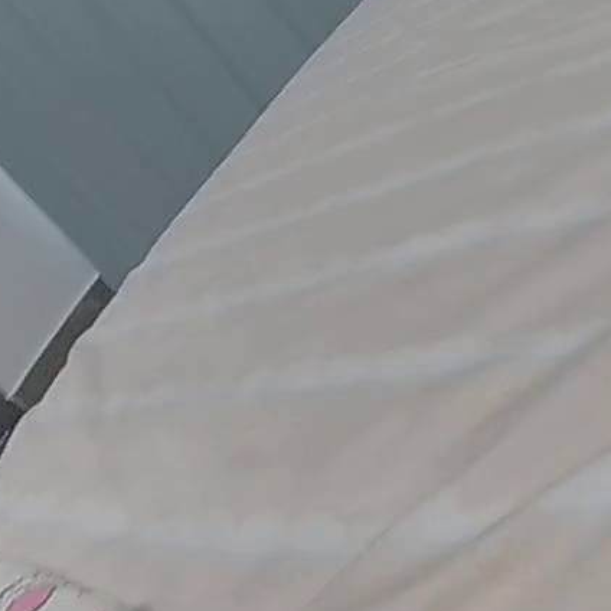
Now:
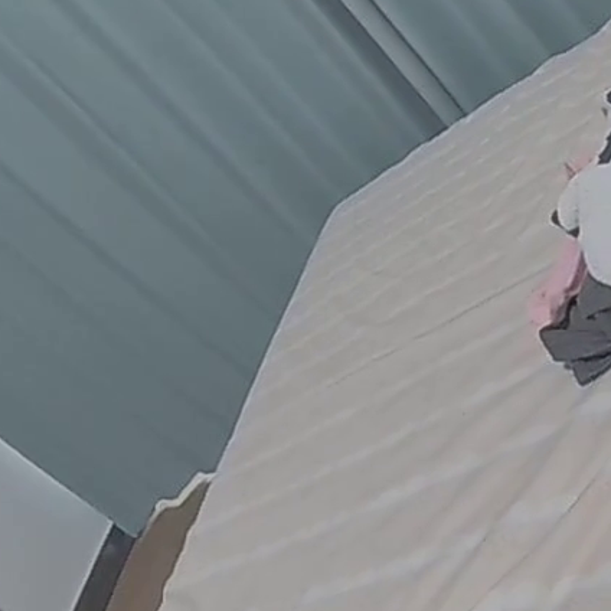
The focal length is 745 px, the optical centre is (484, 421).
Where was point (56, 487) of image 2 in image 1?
[41, 219]
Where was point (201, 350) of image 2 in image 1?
[230, 92]
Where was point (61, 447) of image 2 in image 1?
[56, 178]
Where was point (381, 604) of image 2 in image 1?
[364, 423]
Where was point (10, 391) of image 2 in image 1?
[9, 104]
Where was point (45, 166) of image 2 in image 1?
out of view
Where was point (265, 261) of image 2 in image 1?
out of view
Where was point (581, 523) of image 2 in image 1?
out of view
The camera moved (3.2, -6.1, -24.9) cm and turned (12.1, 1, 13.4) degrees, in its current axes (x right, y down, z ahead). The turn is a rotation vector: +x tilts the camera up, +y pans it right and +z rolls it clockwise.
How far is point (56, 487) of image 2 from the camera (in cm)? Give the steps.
Match in image 1: (41, 219)
Lens distortion: too large to triangulate
Depth ≈ 209.5 cm
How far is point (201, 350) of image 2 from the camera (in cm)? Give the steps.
Match in image 1: (230, 92)
Lens distortion: too large to triangulate
Depth ≈ 189.3 cm
